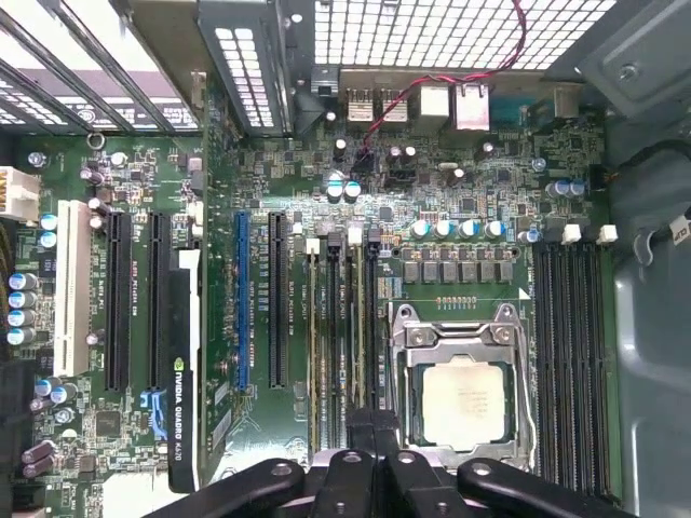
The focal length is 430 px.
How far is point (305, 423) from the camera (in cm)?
22.2
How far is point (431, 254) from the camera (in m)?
0.232
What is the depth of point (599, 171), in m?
0.241
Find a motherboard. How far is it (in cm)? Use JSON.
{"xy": [279, 285], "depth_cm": 22.4}
